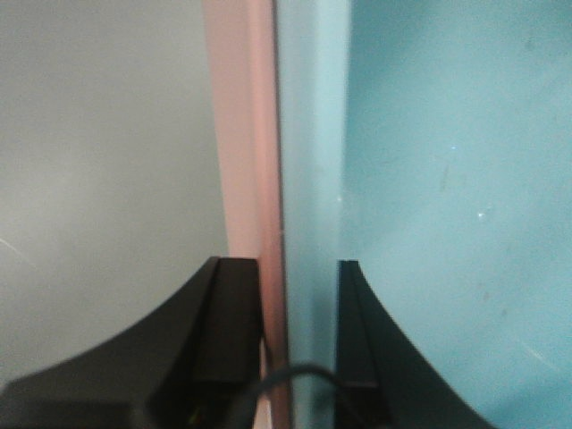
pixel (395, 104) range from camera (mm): 201
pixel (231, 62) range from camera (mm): 124
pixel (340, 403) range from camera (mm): 79
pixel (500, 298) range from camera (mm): 228
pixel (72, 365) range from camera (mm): 69
